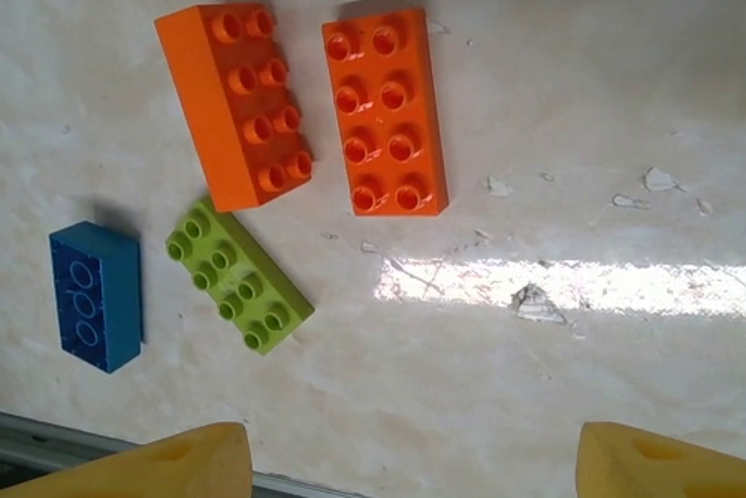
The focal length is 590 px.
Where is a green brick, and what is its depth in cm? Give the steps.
Pixel: (227, 263)
Endpoints: (184, 215), (286, 334)
Size in pixels = √((286 - 184)² + (334 - 215)²) = 157 px
True size ≈ 6.2 cm
Distance = focal length · true size / size in pixels = 590 · 6.2 / 157 = 23.3 cm
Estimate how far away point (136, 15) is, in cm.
22.2
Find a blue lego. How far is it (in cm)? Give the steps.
Pixel: (96, 260)
Endpoints: (91, 224), (108, 372)
Size in pixels = √((108 - 91)² + (372 - 224)²) = 149 px
True size ≈ 6.9 cm
Distance = focal length · true size / size in pixels = 590 · 6.9 / 149 = 27.3 cm
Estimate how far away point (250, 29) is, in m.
0.189
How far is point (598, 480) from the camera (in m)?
0.084
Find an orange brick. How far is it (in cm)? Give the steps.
Pixel: (227, 66)
Endpoints: (208, 4), (271, 198)
Size in pixels = √((271 - 208)² + (198 - 4)²) = 204 px
True size ≈ 6.2 cm
Distance = focal length · true size / size in pixels = 590 · 6.2 / 204 = 17.9 cm
